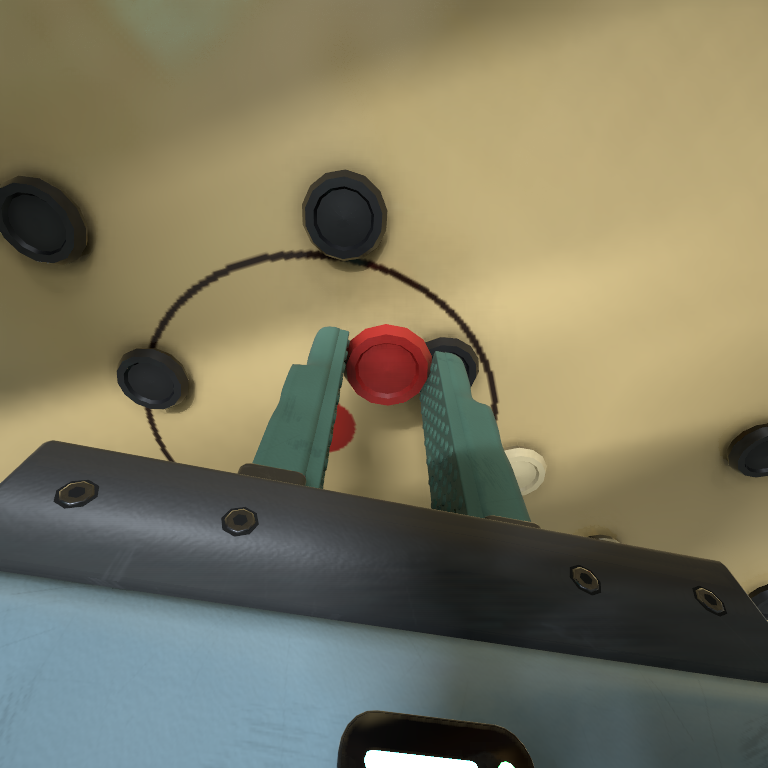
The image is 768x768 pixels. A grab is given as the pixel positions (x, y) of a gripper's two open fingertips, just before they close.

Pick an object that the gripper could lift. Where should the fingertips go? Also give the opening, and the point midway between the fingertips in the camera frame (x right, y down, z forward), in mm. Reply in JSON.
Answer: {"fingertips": [[102, 335], [206, 410]], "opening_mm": 53, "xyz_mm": [-103, -4, 194]}

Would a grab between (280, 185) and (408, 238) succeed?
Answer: Yes

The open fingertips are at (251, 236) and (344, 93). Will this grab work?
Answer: No

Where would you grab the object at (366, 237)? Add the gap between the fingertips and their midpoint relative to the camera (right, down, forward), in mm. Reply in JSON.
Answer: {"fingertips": [[278, 173], [409, 250]], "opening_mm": 54, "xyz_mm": [-14, -62, 157]}

